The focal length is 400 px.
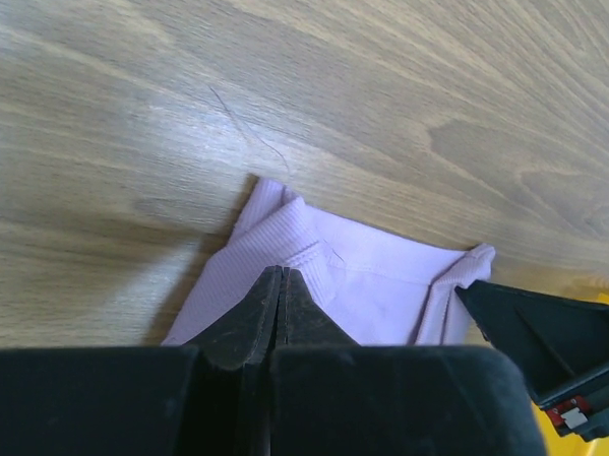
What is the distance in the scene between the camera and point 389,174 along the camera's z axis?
21.1 centimetres

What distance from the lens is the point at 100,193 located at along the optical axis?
13.7 centimetres

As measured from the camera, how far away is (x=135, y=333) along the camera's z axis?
15.8 cm

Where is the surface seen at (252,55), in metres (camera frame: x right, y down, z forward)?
(-0.020, -0.067, 0.154)

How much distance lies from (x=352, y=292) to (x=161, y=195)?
0.11 meters

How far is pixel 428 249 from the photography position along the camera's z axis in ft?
0.80

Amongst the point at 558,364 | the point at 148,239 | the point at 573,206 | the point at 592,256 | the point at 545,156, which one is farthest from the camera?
the point at 592,256

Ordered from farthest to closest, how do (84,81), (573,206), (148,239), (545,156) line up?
(573,206)
(545,156)
(148,239)
(84,81)

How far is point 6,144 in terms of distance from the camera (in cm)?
11.9

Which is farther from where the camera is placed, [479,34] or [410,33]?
[479,34]

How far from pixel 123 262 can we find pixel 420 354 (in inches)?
5.46

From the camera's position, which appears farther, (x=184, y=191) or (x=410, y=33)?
(x=410, y=33)

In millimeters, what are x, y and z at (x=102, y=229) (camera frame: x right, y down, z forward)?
(-73, 0, 141)

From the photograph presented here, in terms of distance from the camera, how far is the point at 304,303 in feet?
0.34

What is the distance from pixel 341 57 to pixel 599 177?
0.990 ft

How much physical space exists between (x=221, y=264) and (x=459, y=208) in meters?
0.16

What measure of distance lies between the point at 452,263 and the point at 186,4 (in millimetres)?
211

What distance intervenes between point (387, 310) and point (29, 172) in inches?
7.44

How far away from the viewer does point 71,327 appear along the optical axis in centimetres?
14.4

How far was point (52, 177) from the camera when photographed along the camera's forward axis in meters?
0.13

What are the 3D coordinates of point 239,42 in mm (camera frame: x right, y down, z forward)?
(-25, -70, 150)

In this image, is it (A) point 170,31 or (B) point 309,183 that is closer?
(A) point 170,31

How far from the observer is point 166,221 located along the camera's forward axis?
0.15 meters
